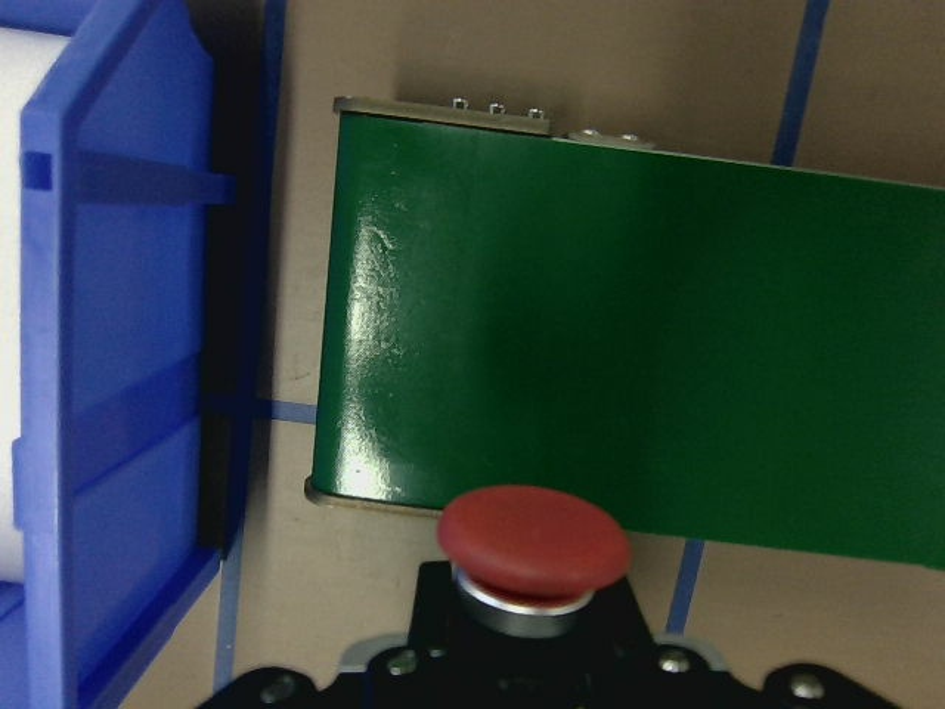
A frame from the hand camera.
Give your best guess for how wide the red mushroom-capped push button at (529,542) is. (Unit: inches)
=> about 1.4 in
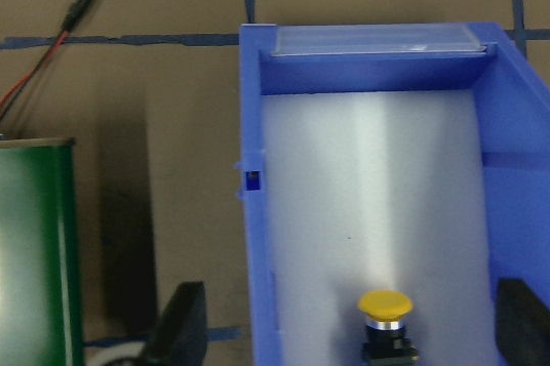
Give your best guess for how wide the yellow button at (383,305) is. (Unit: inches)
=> about 1.5 in
